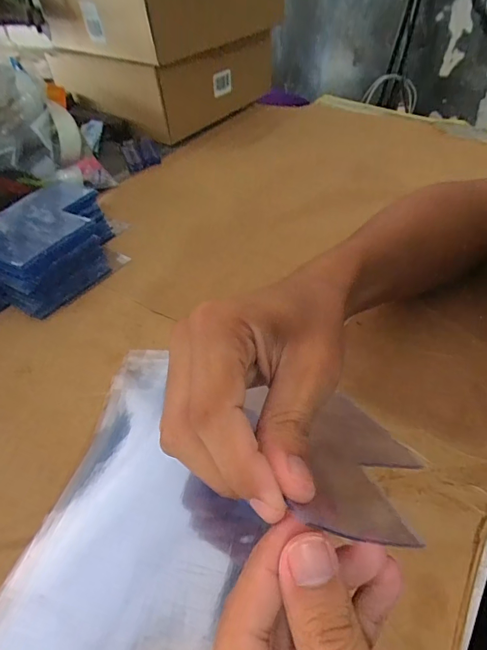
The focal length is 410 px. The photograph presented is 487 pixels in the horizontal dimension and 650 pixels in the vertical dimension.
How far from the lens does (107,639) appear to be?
19.6 centimetres

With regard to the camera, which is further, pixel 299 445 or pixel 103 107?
pixel 103 107

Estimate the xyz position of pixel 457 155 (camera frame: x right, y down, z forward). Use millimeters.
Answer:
(293, -233, 561)

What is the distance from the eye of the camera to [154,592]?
0.208 meters

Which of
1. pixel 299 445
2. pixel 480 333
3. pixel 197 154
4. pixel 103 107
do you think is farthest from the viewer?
pixel 103 107

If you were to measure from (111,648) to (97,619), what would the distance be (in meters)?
0.015

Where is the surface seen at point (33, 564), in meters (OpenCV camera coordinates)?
(-0.113, 0.128, 0.219)

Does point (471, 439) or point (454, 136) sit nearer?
point (471, 439)

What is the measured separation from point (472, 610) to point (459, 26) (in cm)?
105.8

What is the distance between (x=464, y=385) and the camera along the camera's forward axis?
302mm

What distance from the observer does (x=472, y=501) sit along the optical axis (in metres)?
0.241

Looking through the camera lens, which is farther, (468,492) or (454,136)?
(454,136)

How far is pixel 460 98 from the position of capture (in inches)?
37.43

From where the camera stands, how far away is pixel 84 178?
1.738 ft

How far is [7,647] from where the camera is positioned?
0.196 metres

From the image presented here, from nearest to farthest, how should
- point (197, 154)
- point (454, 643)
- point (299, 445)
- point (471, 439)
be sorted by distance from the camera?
point (299, 445), point (454, 643), point (471, 439), point (197, 154)

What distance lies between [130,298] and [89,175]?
253 millimetres

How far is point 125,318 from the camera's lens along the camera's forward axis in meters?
0.357

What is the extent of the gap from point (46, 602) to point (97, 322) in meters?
0.208

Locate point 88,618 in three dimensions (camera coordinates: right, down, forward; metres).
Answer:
(-0.076, 0.144, 0.201)

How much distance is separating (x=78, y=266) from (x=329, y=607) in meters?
0.337

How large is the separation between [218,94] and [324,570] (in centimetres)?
70.6

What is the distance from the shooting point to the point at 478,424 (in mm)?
280
